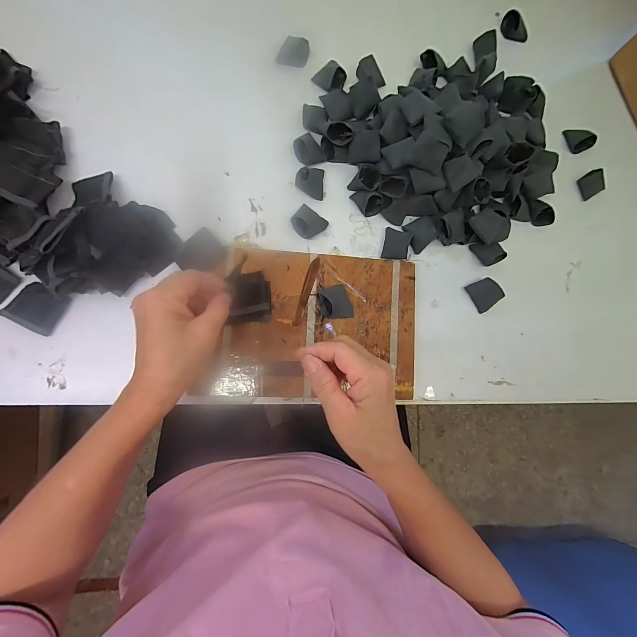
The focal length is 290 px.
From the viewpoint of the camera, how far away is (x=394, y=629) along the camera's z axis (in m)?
0.19

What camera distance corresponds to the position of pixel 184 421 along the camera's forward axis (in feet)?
1.42

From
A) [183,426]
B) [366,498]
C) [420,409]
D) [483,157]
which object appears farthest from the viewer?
[420,409]

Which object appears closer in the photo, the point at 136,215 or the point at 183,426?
the point at 136,215

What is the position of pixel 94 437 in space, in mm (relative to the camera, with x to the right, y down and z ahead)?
(-172, 91, 224)

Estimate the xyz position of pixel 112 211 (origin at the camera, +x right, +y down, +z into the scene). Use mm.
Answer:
(-227, -118, 322)

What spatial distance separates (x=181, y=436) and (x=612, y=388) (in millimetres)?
621

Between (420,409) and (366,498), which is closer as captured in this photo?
(366,498)

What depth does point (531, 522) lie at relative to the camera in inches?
45.37

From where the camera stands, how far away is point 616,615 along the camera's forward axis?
2.404 feet

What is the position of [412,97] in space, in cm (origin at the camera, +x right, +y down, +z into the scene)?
(11.3, -26.6, 35.3)

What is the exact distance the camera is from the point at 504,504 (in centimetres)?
115.5

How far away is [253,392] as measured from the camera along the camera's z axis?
1.118 feet

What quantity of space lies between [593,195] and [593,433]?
4.110 ft

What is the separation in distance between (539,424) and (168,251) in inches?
57.63

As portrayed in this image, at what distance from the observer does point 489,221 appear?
14.41 inches

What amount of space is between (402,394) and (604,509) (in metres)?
1.45

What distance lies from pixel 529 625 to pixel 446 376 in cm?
22.9

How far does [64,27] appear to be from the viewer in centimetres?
37.0

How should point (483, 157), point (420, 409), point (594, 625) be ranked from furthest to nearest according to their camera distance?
1. point (420, 409)
2. point (594, 625)
3. point (483, 157)

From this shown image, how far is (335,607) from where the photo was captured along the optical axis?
0.19 m

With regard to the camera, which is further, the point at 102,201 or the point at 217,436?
the point at 217,436

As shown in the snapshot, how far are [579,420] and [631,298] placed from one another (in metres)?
1.08
